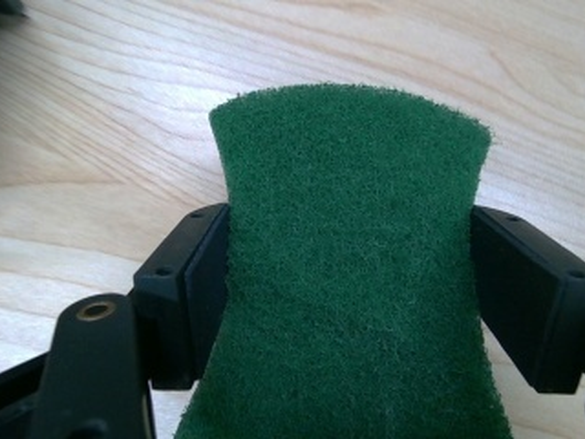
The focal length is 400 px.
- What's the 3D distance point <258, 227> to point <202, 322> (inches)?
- That's roughly 1.0 inches.
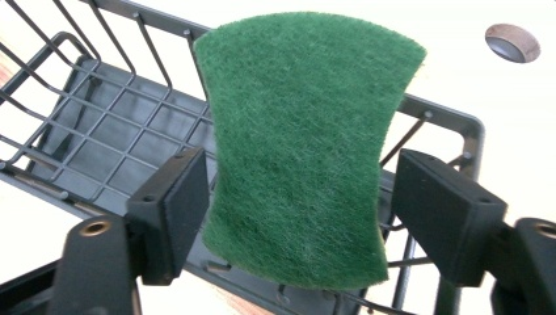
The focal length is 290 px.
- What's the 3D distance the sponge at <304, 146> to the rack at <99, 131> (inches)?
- That's roughly 6.3 inches.
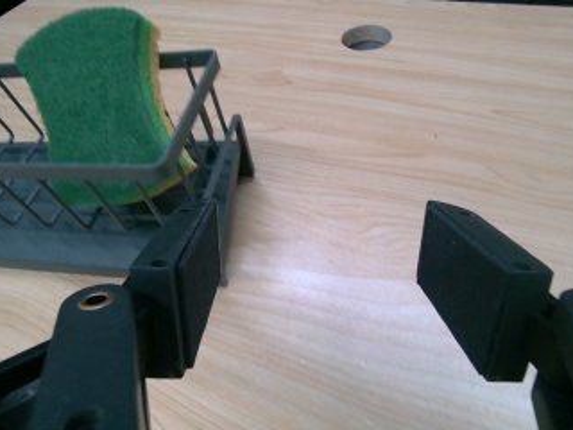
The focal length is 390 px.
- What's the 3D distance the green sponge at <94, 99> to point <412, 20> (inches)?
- That's roughly 13.5 inches.
